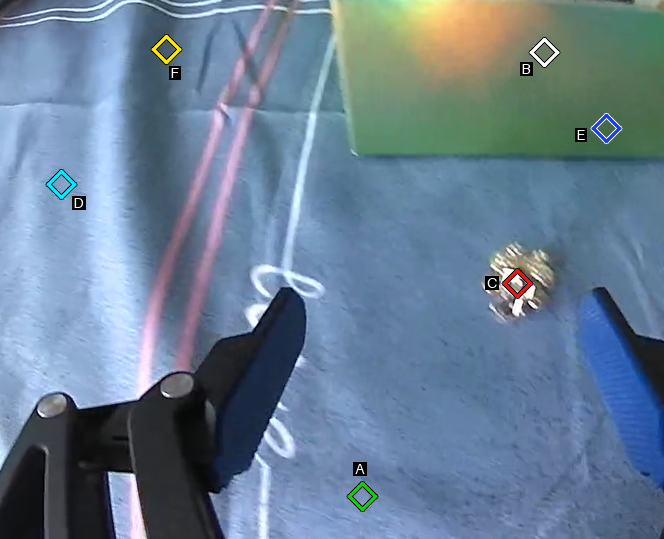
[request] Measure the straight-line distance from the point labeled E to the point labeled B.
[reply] ~4.7 centimetres
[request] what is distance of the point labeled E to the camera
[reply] ~14.3 centimetres
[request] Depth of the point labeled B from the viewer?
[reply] ~11.9 centimetres
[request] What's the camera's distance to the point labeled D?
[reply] ~20.2 centimetres
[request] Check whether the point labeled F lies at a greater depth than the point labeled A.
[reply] Yes
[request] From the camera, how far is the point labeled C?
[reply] ~13.6 centimetres
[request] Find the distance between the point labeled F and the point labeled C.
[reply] ~22.6 centimetres
